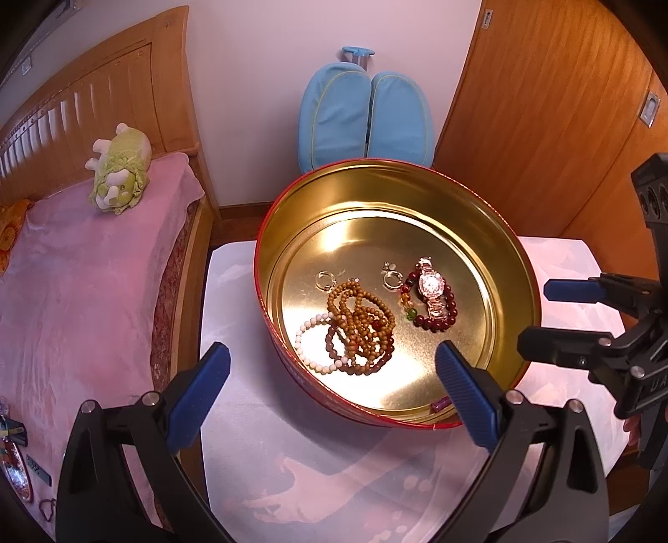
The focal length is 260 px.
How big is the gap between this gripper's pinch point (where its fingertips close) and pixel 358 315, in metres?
0.10

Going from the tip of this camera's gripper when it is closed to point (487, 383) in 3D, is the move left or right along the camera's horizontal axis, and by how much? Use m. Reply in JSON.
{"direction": "right", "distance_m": 0.056}

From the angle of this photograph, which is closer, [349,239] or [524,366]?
[524,366]

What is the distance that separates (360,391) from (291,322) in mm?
89

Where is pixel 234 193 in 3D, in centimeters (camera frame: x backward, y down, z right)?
(-114.5, -39.4, -47.1)

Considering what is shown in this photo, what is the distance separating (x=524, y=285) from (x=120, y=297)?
0.72 m

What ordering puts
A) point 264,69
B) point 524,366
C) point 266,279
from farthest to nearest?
point 264,69 > point 266,279 > point 524,366

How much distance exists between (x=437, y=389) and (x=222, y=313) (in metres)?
0.22

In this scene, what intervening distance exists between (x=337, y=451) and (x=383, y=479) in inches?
1.96

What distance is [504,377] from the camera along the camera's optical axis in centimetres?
16.6

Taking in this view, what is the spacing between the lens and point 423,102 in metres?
0.59

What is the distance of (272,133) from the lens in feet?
2.99

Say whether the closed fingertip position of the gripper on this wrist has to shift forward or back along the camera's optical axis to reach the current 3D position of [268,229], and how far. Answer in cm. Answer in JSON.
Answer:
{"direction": "forward", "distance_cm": 7.5}

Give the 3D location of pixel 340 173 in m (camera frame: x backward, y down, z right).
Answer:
(-0.259, -0.107, 0.010)

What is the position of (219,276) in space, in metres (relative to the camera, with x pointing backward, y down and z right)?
(-0.255, 0.003, -0.118)

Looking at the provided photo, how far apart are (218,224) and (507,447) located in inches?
51.62

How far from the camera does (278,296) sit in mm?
245

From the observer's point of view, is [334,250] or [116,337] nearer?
[334,250]

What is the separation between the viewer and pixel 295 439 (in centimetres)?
17.8

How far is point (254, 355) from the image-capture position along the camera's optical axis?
0.21 metres

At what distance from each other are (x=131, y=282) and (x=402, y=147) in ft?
2.71

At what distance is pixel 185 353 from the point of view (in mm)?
661

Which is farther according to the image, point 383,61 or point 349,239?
point 383,61

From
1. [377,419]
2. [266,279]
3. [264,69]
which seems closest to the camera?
[377,419]

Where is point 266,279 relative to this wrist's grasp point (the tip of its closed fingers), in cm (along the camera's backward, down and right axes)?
(-9.4, -3.0, -5.7)

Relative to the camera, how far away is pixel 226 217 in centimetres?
124.2

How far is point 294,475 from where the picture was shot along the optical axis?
160 mm
